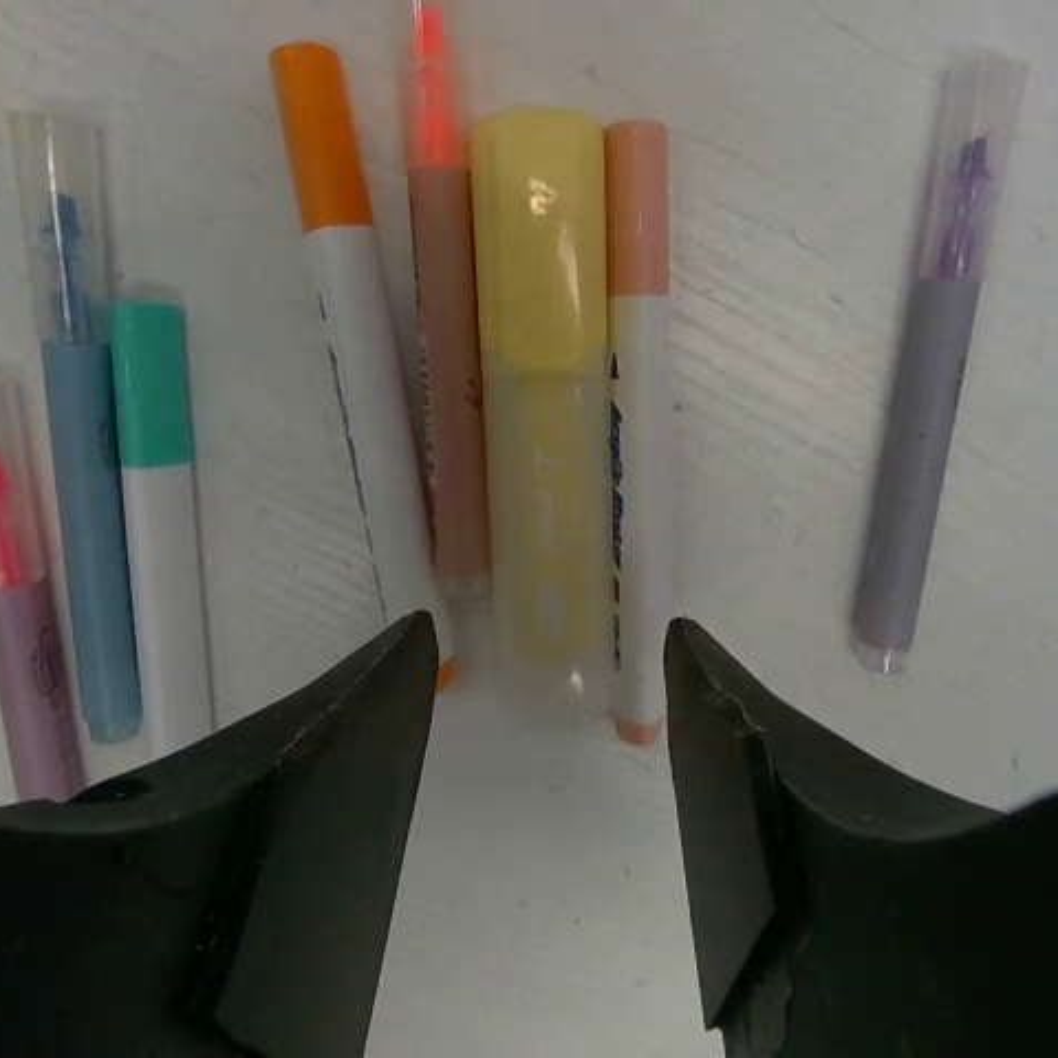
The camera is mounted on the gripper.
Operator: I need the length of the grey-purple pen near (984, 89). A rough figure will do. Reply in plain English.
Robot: It's about 0.12 m long.
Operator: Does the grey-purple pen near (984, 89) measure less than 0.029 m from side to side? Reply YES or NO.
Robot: YES.
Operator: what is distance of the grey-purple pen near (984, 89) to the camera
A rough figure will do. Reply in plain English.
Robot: About 0.16 m.
